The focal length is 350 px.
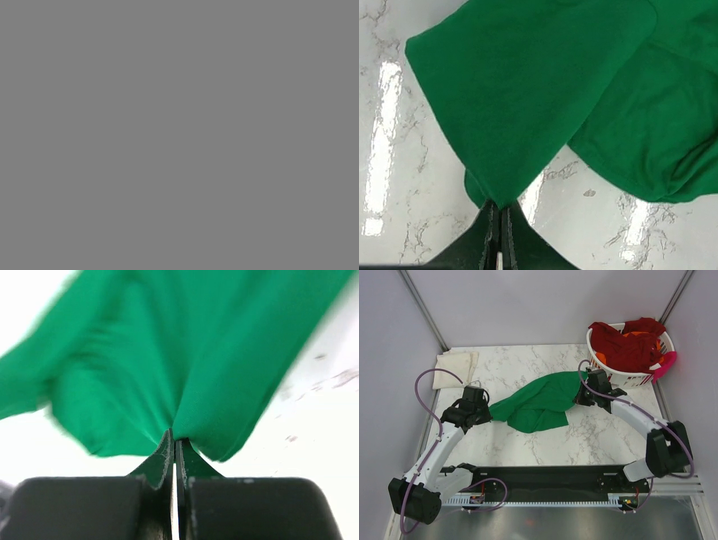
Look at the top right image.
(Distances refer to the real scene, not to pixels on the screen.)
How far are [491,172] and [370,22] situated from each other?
159mm

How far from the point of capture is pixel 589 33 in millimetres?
227

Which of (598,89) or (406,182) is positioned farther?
(406,182)

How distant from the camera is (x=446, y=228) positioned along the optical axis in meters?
0.28

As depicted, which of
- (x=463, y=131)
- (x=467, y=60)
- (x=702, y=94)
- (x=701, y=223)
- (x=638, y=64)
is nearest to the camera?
(x=463, y=131)

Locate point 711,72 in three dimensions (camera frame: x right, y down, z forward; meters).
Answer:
(0.140, -0.051, 0.300)

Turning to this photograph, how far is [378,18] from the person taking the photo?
23.9 centimetres

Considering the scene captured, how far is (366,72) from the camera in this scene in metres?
0.24

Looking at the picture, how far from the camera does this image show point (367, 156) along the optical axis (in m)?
0.25

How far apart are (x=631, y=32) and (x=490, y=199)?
0.16m

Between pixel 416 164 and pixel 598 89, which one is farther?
pixel 416 164

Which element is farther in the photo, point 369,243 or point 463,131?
point 369,243

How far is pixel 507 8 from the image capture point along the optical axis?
0.709 ft

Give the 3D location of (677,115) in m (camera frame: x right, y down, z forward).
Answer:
(0.115, -0.016, 0.301)

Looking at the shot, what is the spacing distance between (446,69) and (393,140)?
0.306ft

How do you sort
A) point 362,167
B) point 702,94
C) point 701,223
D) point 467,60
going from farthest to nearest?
point 701,223
point 702,94
point 362,167
point 467,60

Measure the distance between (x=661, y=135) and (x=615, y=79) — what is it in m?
0.07

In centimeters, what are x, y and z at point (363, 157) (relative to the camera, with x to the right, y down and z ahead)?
(-13.3, 1.7, 25.2)

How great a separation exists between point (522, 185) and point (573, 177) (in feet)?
0.49

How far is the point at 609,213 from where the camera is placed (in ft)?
1.03

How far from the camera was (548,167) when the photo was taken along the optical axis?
0.958 feet

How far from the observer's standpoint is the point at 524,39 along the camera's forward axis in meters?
0.21

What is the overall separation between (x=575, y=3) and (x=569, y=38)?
0.03 m
